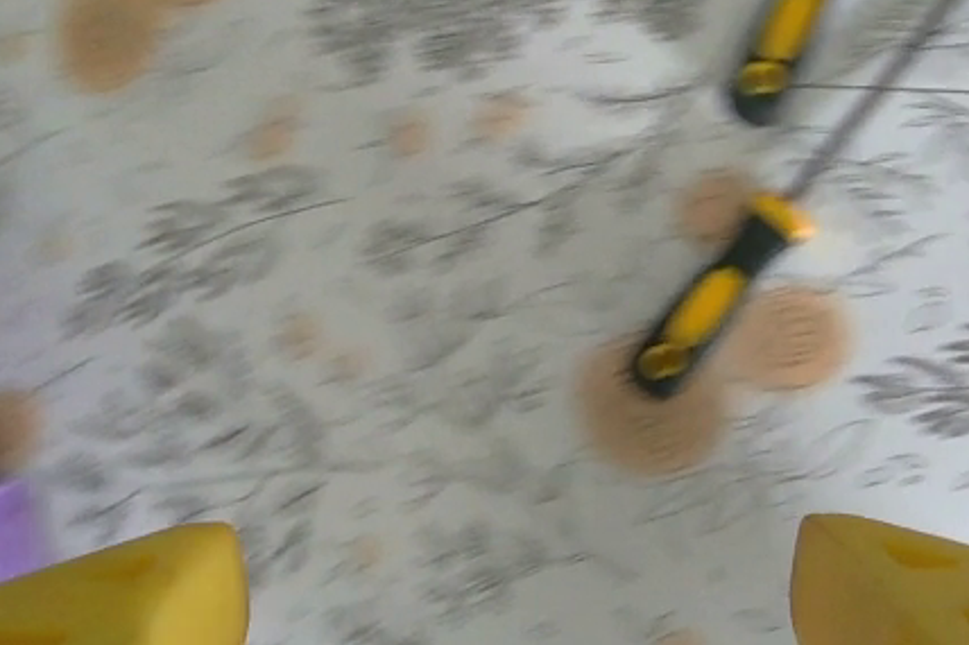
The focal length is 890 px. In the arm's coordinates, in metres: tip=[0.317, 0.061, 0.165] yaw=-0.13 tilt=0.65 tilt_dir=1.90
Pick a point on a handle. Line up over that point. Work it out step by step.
Handle: at (680, 340)
Spot straight below the gripper: (695, 432)
Gap right in the picture ≈ 0.000 m
Gap up in the picture ≈ 0.024 m
Picture right, in the arm's axes = (cos(yaw), sin(yaw)) = (cos(-0.13), sin(-0.13)) = (0.992, -0.130)
Picture up, in the arm's axes = (-sin(yaw), cos(yaw)) = (0.130, 0.992)
Move = gap right × picture right + gap up × picture up = 0.000 × (0.992, -0.130) + 0.024 × (0.130, 0.992) = (0.003, 0.024) m
New position = tip + move = (0.317, 0.061) + (0.003, 0.024) = (0.320, 0.085) m
Length of the move = √(0.003² + 0.024²) = 0.024 m
Lined up before the move (within 0.02 m)? 0.024 ≥ 0.02, so no
